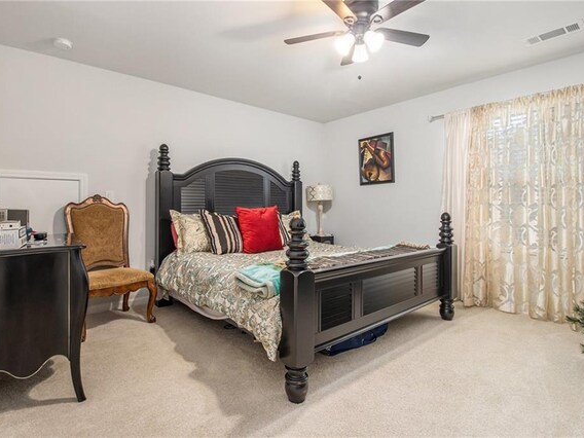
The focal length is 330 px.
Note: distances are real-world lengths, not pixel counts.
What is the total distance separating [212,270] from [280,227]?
142cm

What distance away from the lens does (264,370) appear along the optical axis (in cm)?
219

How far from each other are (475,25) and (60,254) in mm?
3299

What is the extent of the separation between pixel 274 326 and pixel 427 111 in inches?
137

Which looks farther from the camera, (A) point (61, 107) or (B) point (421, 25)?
(A) point (61, 107)

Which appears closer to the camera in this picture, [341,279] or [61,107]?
[341,279]

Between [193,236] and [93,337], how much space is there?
1.22 meters

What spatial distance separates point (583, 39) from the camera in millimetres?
2800

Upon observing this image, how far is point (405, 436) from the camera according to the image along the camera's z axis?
156cm

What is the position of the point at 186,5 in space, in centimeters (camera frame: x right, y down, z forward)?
(-74, -150, 231)

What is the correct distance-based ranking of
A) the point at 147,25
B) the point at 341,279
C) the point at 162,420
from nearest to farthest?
the point at 162,420, the point at 341,279, the point at 147,25

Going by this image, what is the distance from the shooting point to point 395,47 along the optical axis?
9.61 feet

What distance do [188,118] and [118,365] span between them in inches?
111

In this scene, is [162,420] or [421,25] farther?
[421,25]

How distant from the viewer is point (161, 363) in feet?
7.53

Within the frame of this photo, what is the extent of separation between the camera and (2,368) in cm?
165

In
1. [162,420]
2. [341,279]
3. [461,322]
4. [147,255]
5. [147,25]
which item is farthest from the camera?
[147,255]

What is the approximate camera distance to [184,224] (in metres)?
3.45

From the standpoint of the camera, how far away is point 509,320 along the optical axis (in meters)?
3.17

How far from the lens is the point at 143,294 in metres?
3.73

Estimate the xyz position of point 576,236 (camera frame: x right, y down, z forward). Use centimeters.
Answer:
(258, 16, 300)

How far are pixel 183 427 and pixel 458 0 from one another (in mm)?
3109

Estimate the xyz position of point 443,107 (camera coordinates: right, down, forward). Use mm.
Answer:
(1836, -1352, 3999)
